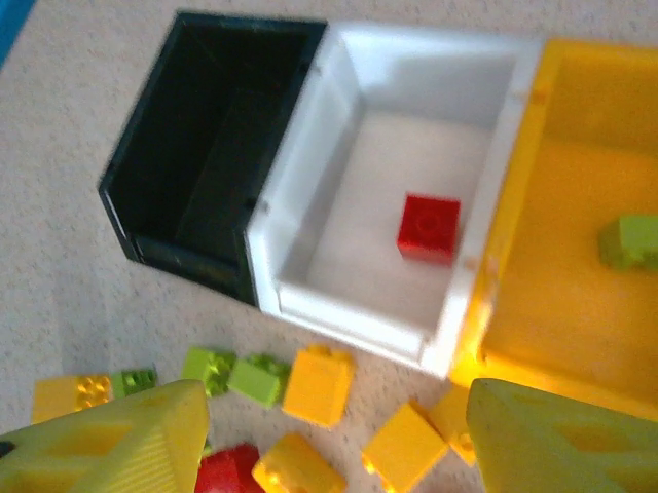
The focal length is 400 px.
Query: To the gripper's fingertips, which is closer: the black bin at (207, 133) or the yellow bin at (577, 288)?
A. the yellow bin
B. the black bin
Result: A. the yellow bin
Query: To reach the black bin at (207, 133), does the green brick at (629, 241) need to go left or right, judging by the image?
A. right
B. left
Result: B. left
Query: where is the green brick at (629, 241) relative to the white bin at (299, 185) in camera left/right, up/down, forward/back terms?
A. right: 0.175m, down: 0.035m, back: 0.036m
B. left: 0.175m, down: 0.035m, back: 0.036m
C. left: 0.175m, up: 0.035m, back: 0.036m
D. right: 0.175m, up: 0.035m, back: 0.036m
Result: A. right: 0.175m, down: 0.035m, back: 0.036m
Query: For a robot that picked up the green brick at (629, 241), which way would it carry it to reach the single red brick at (430, 225), left or right in the frame?
A. left
B. right
Result: A. left
Query: i'm wondering: would 0.07m forward leave the fingertips short of the single red brick at (430, 225)?
A. No
B. Yes
Result: B. Yes
